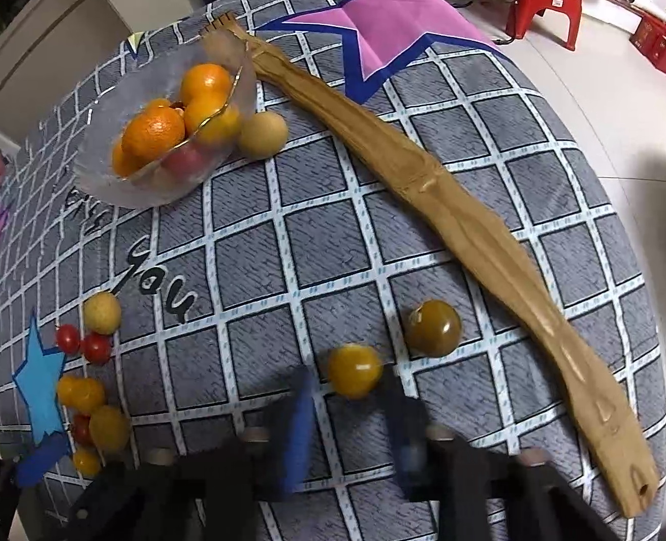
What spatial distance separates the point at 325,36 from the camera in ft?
0.628

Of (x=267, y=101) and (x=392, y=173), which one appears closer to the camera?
(x=392, y=173)

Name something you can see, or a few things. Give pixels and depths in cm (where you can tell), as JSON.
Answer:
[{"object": "darker olive-brown tomato", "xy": [434, 328], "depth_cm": 10.9}, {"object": "glass bowl", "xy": [114, 173]}, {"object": "amber tomato", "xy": [355, 370], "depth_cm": 10.9}, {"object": "long wooden stick", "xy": [444, 204], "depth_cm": 13.3}, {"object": "bench", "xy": [530, 163], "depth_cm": 13.5}]

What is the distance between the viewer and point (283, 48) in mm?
197

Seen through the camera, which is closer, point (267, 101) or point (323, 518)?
point (323, 518)

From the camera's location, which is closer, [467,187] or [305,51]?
[467,187]

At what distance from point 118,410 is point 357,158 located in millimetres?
189

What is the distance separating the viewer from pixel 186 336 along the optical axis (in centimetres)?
14.4

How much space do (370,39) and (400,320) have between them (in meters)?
0.200

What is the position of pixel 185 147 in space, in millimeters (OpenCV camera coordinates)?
(-66, -57, 122)

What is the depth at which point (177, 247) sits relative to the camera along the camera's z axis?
15.9cm

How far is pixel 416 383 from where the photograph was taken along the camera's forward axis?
0.121m

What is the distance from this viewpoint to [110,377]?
5.75 inches

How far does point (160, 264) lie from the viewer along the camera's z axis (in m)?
0.158

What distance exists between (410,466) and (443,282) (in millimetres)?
84

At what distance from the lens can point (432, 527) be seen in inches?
3.92

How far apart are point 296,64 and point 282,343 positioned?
0.620 feet

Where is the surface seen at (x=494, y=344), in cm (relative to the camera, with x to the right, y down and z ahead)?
(6.9, 3.1, 11.9)
